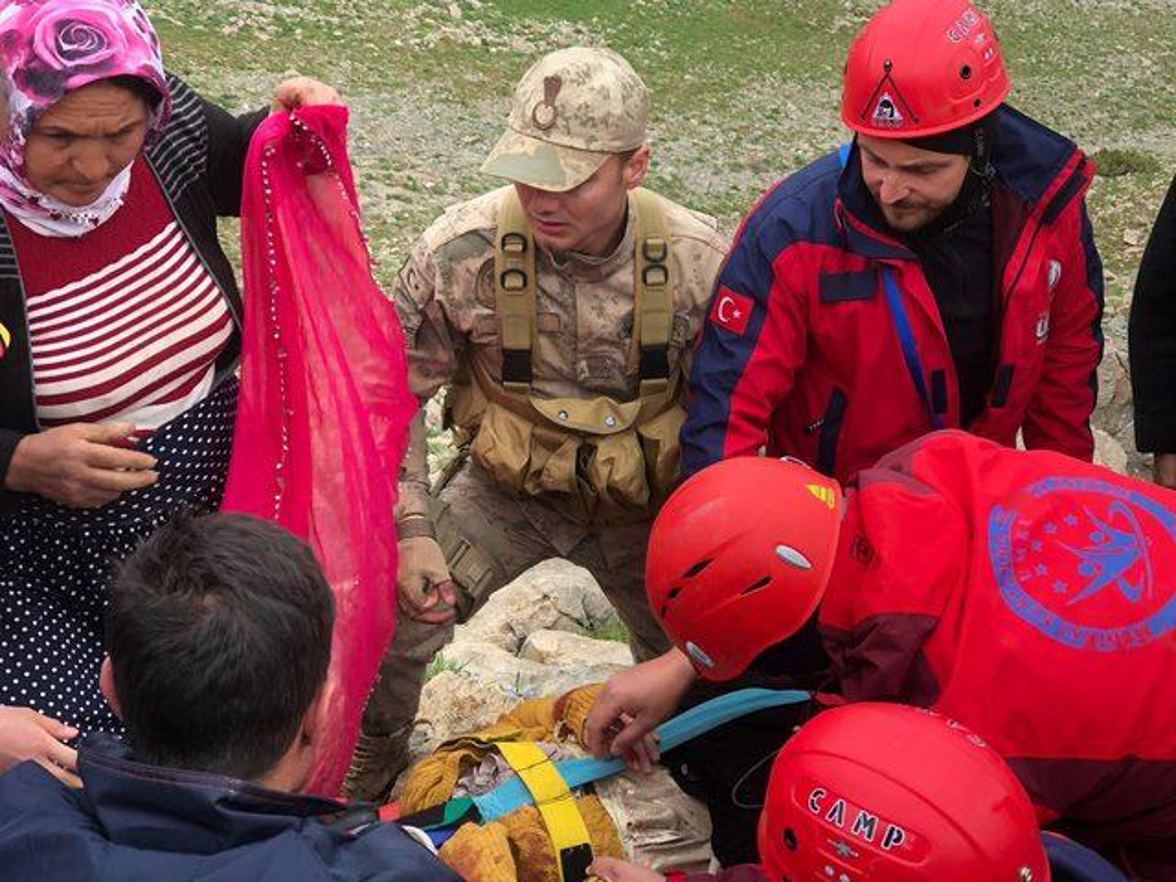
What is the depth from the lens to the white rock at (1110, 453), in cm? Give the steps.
Edges: (1094, 427), (1126, 473)
Physical size across the view ≈ 28.0 cm
Apparent size = √((1126 - 1094)² + (473 - 427)²) = 56 px
Focal length ≈ 1480 px
Depth = focal length × physical size / apparent size = 1480 × 28.0 / 56 = 740.0 cm
